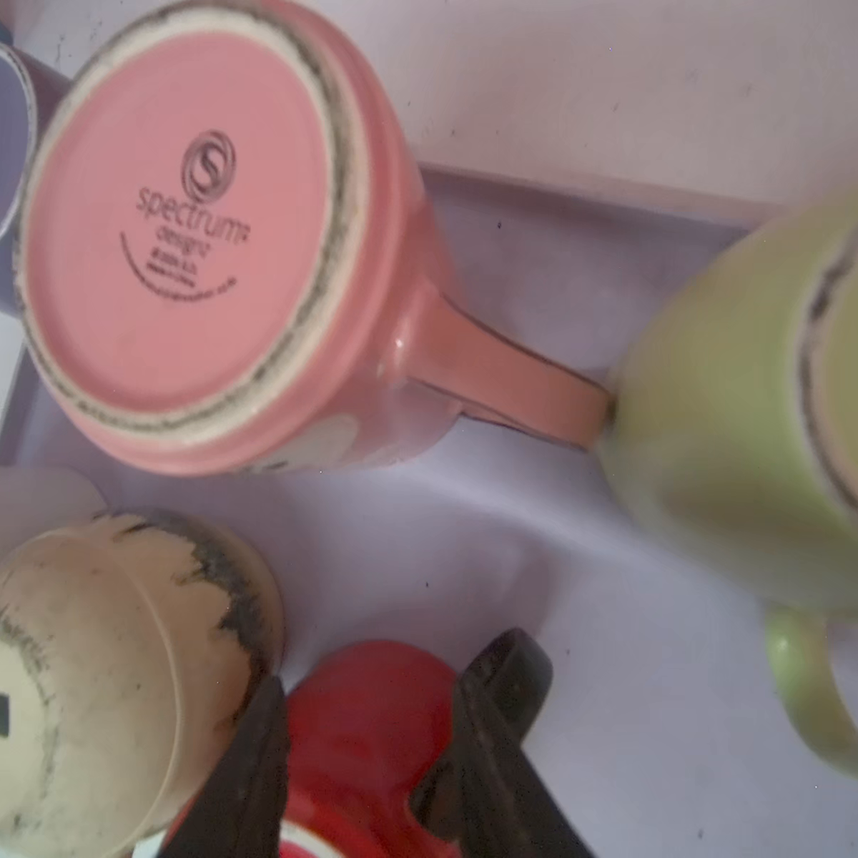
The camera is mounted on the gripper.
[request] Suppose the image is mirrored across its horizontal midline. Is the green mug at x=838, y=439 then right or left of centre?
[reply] right
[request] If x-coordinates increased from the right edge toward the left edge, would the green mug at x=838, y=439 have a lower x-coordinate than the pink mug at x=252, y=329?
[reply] yes
